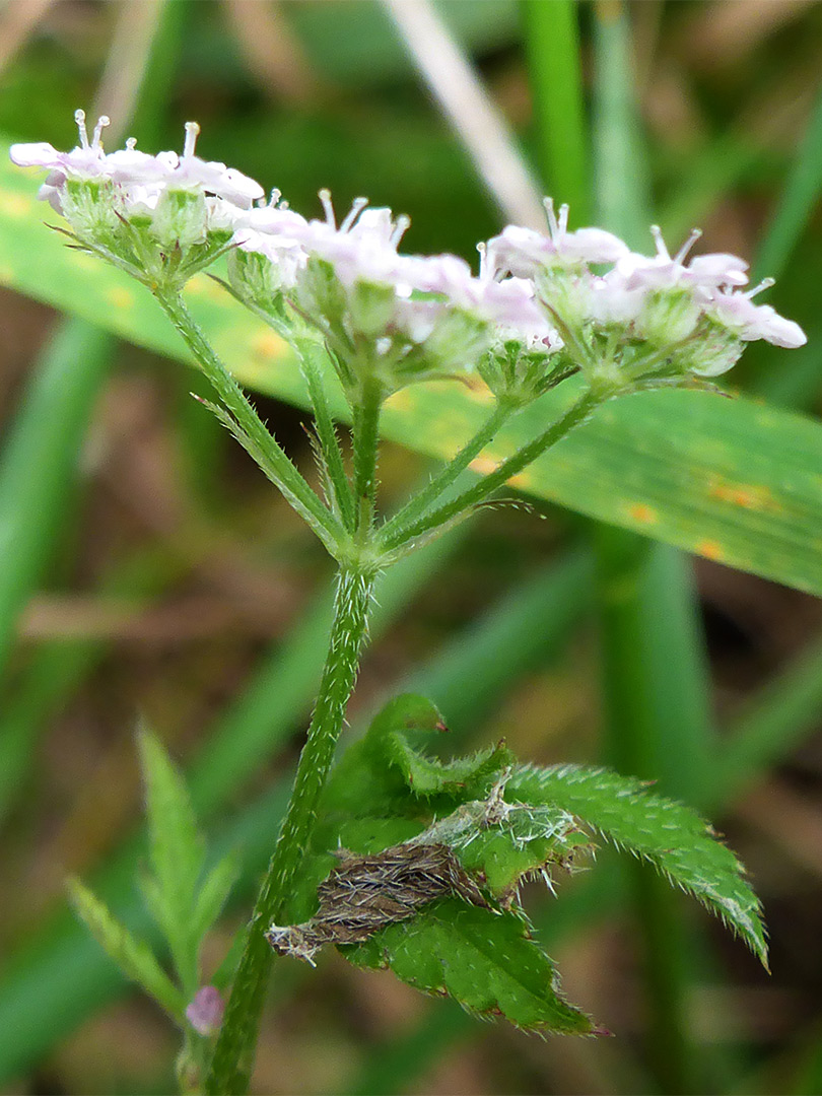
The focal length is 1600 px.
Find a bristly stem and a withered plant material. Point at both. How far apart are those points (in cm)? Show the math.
Bristly stem: pixel (254, 426), depth ≈ 5.1 cm
Withered plant material: pixel (374, 896), depth ≈ 4.9 cm
Offset in the image plane ≈ 1.5 cm
Depth offset = 5.1 − 4.9 = 0.2 cm
Distance = √(offset in the image plane² + depth offset²) = √(1.5² + 0.2²) = 1.5 cm
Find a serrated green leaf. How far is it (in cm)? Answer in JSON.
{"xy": [652, 837], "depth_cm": 4.9}
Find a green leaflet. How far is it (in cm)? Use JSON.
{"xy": [165, 889], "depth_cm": 5.8}
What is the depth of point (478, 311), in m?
0.047
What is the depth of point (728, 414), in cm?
6.8
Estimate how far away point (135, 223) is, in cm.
5.1
